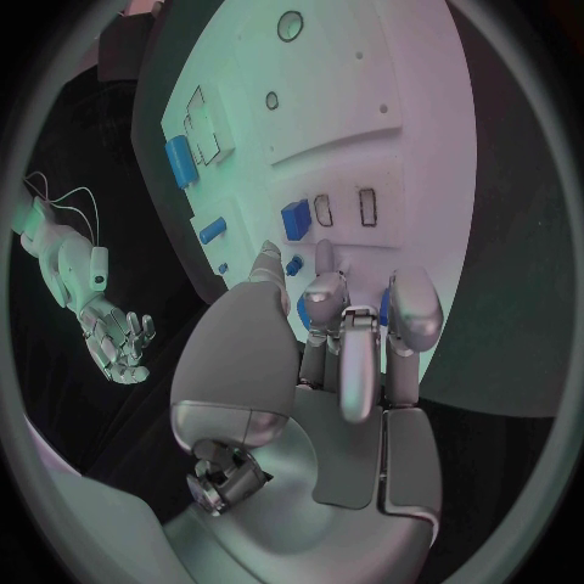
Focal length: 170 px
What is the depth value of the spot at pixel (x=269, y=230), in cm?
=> ~18.2 centimeters.
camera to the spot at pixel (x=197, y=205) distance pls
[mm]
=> ~228 millimeters.
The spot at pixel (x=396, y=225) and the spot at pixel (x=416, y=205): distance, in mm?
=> ~20 millimeters.
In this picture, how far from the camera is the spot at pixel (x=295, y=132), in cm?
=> ~10.4 centimeters.
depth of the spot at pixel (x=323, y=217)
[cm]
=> ~13.3 centimeters.
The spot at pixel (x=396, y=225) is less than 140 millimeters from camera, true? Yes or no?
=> Yes.
